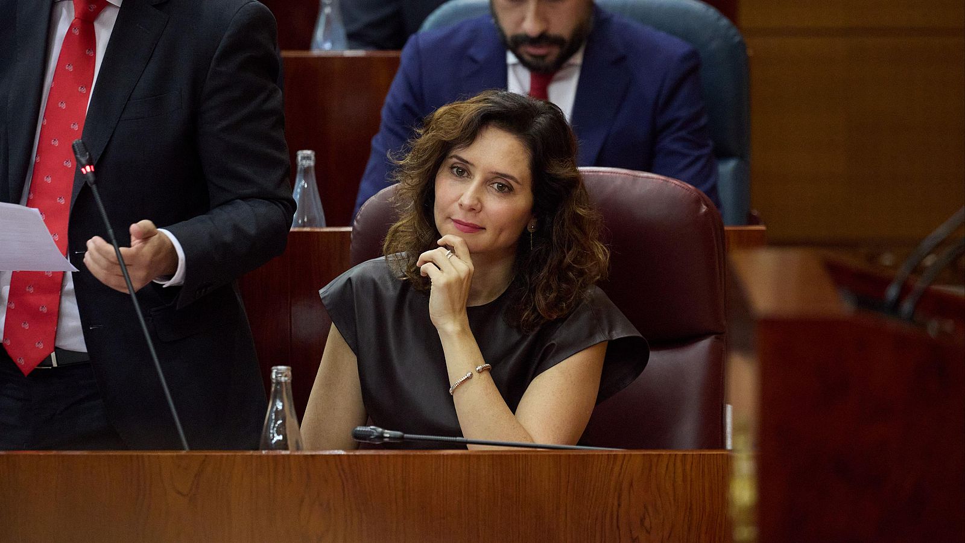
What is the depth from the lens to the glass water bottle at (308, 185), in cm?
913.0
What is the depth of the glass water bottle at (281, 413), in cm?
789.8
